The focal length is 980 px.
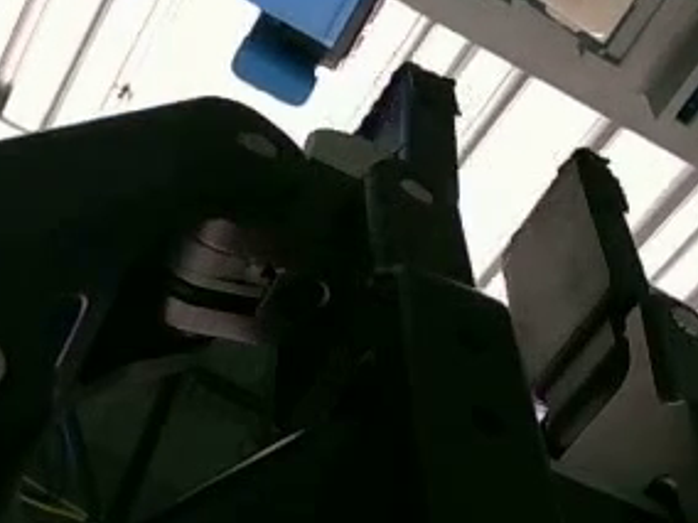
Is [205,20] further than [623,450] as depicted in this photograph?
Yes

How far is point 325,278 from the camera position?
4.51 inches

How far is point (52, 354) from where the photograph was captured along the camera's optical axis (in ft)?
0.258

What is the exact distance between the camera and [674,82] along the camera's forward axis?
1.049 feet

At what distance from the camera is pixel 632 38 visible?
0.320 meters

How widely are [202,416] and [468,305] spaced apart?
4.795 ft

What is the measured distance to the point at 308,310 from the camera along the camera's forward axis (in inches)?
4.52

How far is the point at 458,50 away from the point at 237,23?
0.265 feet

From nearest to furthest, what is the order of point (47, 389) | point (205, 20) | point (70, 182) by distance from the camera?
point (47, 389) < point (70, 182) < point (205, 20)

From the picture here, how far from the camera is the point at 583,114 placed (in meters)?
0.356

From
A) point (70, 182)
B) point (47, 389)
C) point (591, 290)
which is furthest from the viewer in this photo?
point (591, 290)

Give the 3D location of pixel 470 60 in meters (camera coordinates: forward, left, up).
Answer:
(0.350, -0.044, 0.073)

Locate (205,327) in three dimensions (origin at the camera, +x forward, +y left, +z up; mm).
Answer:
(110, 16, -7)

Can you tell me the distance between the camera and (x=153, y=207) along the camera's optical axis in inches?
3.88

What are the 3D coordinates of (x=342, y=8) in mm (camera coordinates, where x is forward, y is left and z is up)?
(181, 1, 47)

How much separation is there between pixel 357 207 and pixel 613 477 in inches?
1.72

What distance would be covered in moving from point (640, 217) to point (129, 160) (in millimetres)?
309

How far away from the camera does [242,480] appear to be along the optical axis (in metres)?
0.079

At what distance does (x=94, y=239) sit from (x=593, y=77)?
27.8 cm

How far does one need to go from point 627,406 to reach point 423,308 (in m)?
0.037

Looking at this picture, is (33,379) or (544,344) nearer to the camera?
(33,379)

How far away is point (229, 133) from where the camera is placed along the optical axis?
0.373ft

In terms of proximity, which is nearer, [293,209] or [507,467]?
[507,467]
